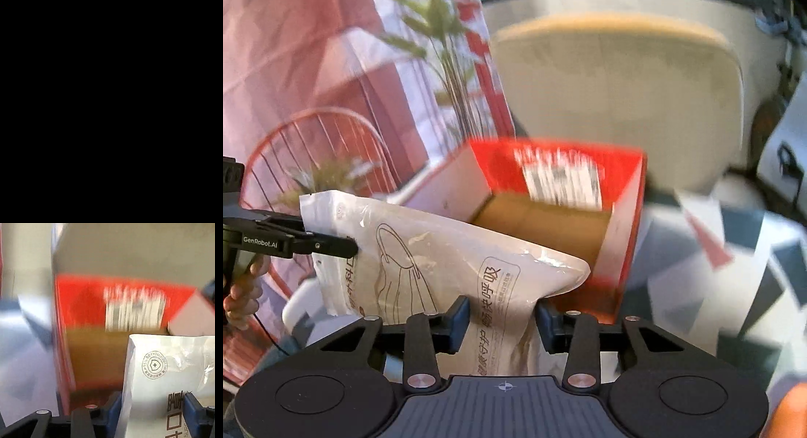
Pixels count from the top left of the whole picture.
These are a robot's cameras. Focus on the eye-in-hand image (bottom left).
1. Report the point-to-point distance between the spot at (x=165, y=309) and the spot at (x=41, y=263). (Unit: inches) No need to be exact. Don't use digits.
Fifty-five inches.
2. Tell me the distance from the viewpoint to the red box at pixel (x=85, y=309). (Unit: inches) No need to be exact. Don't use digits.
Seventeen inches.
3. Verify: the spot at (x=18, y=257) has smaller depth from the camera than the spot at (x=100, y=267). (yes/no)
No.
4. Please determine whether the spot at (x=135, y=331) is closer to the camera than the spot at (x=41, y=263). (yes/no)
Yes.
5. Which object lies further away from the lens, the spot at (x=160, y=368) or the spot at (x=165, y=309)?
The spot at (x=165, y=309).
6. How far does the camera sit from the spot at (x=162, y=330) (inches)? No need to be exact. Don't use digits.
Twenty inches.
7. How distant is the red box at pixel (x=85, y=309) from the spot at (x=160, y=368) (inches)? No need to be exact. Don't use digits.
Twelve inches.
